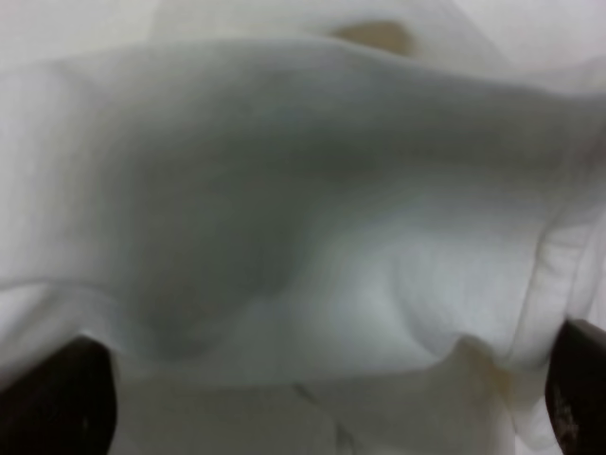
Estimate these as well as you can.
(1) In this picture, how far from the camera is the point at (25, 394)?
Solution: Approx. 96 mm
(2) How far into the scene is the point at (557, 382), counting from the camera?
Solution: Approx. 118 mm
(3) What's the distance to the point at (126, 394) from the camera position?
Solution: Approx. 132 mm
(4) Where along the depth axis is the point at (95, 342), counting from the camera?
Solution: Approx. 115 mm
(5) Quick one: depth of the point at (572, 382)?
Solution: Approx. 112 mm
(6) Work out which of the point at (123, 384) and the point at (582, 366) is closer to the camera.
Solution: The point at (582, 366)
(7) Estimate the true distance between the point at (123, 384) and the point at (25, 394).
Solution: Approx. 36 mm
